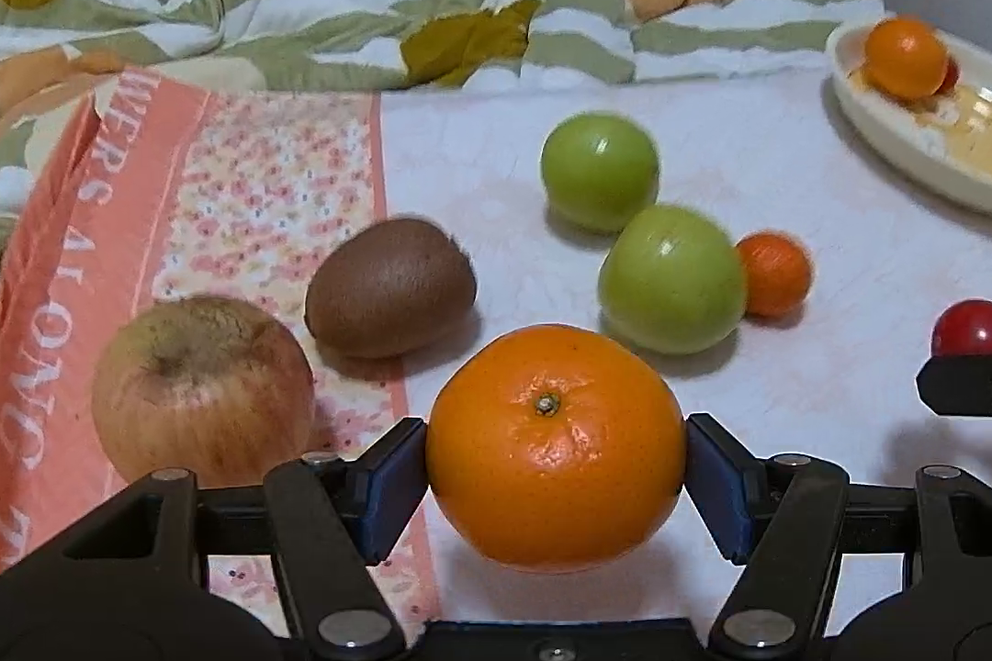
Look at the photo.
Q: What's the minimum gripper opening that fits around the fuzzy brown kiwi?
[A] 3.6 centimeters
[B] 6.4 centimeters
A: [B] 6.4 centimeters
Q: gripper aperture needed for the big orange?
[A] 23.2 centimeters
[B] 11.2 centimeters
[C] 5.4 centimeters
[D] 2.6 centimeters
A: [C] 5.4 centimeters
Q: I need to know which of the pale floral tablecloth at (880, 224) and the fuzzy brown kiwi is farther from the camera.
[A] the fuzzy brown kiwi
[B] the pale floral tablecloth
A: [B] the pale floral tablecloth
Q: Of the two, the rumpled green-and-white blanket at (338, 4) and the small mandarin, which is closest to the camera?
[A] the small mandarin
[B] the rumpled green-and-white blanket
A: [A] the small mandarin
